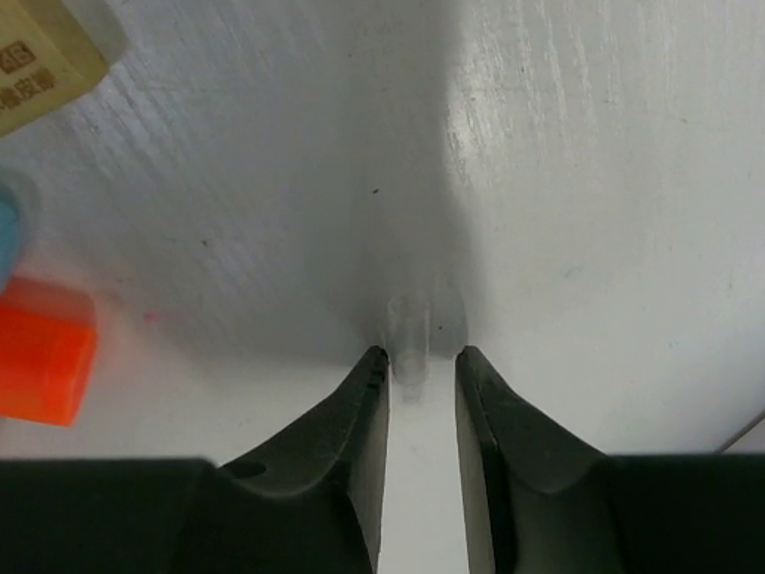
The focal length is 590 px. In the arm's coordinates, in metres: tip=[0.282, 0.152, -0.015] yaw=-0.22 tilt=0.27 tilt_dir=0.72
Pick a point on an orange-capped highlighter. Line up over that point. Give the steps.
Orange-capped highlighter: at (21, 353)
Spot straight below the gripper: (419, 356)
Offset right in the picture: about -0.082 m
Offset up in the picture: about 0.026 m
Picture right, in the arm's axes = (cos(yaw), sin(yaw)) = (cos(-0.22), sin(-0.22)) = (0.976, -0.218)
Picture up, in the arm's axes = (-sin(yaw), cos(yaw)) = (0.218, 0.976)
Move = offset right * picture right + offset up * picture up = -0.082 * (0.976, -0.218) + 0.026 * (0.218, 0.976) = (-0.074, 0.043) m
Target = tip + move = (0.282, 0.152) + (-0.074, 0.043) = (0.208, 0.195) m
Distance to move = sqrt((-0.074)^2 + 0.043^2) = 0.086 m
Lined up to begin with (within 0.02 m)? 0.086 >= 0.02, so no
